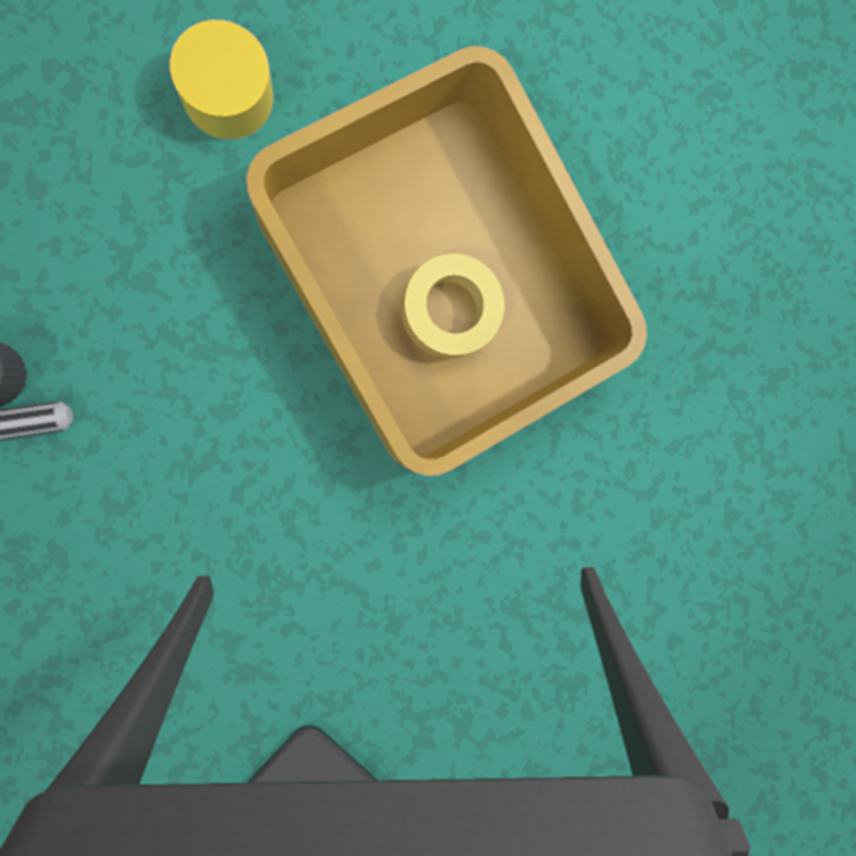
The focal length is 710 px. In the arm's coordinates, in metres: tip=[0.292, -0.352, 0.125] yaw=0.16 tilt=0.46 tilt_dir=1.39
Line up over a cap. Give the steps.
Cap: pixel (222, 78)
Going straight down, the gripper lands at: (359, 503)
Error right in the image ~ -0.065 m
Error up in the image ~ 0.221 m
Image right, in the arm's axes = (cos(yaw), sin(yaw)) = (cos(0.16), sin(0.16)) = (0.987, 0.159)
Image up, in the arm's axes = (-sin(yaw), cos(yaw)) = (-0.159, 0.987)
Move = error right * image right + error up * image up = -0.065 * (0.987, 0.159) + 0.221 * (-0.159, 0.987) = (-0.099, 0.208) m
Target = tip + move = (0.292, -0.352) + (-0.099, 0.208) = (0.193, -0.144) m
Length of the move = sqrt((-0.099)**2 + 0.208**2) = 0.230 m
Lined up to begin with (within 0.02 m)? 0.230 >= 0.02, so no
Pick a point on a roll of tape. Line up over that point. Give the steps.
Roll of tape: pixel (477, 288)
Going straight down, the gripper lands at: (359, 503)
Error right in the image ~ 0.067 m
Error up in the image ~ 0.118 m
Image right, in the arm's axes = (cos(yaw), sin(yaw)) = (cos(0.16), sin(0.16)) = (0.987, 0.159)
Image up, in the arm's axes = (-sin(yaw), cos(yaw)) = (-0.159, 0.987)
Move = error right * image right + error up * image up = 0.067 * (0.987, 0.159) + 0.118 * (-0.159, 0.987) = (0.047, 0.127) m
Target = tip + move = (0.292, -0.352) + (0.047, 0.127) = (0.339, -0.225) m
Length of the move = sqrt(0.047**2 + 0.127**2) = 0.135 m
Lined up to begin with (within 0.02 m)? 0.135 >= 0.02, so no
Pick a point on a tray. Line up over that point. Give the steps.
Tray: pixel (422, 205)
Going straight down, the gripper lands at: (359, 503)
Error right in the image ~ 0.040 m
Error up in the image ~ 0.167 m
Image right, in the arm's axes = (cos(yaw), sin(yaw)) = (cos(0.16), sin(0.16)) = (0.987, 0.159)
Image up, in the arm's axes = (-sin(yaw), cos(yaw)) = (-0.159, 0.987)
Move = error right * image right + error up * image up = 0.040 * (0.987, 0.159) + 0.167 * (-0.159, 0.987) = (0.013, 0.171) m
Target = tip + move = (0.292, -0.352) + (0.013, 0.171) = (0.305, -0.181) m
Length of the move = sqrt(0.013**2 + 0.171**2) = 0.171 m
Lined up to begin with (within 0.02 m)? 0.171 >= 0.02, so no
